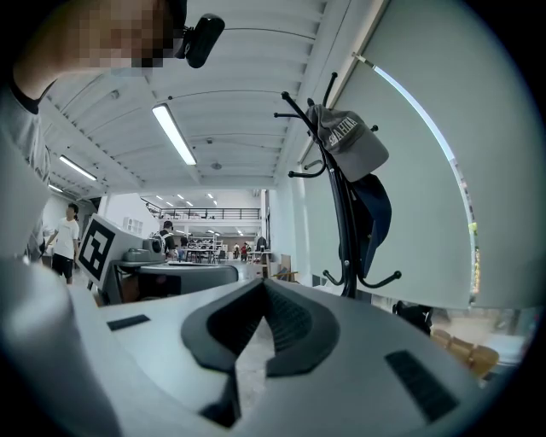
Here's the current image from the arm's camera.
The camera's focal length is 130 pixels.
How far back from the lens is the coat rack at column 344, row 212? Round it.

Maybe 30 cm.

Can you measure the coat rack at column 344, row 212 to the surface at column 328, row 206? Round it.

Roughly 120 cm in a straight line.

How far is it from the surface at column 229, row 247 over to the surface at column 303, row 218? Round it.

My estimate is 228 cm.

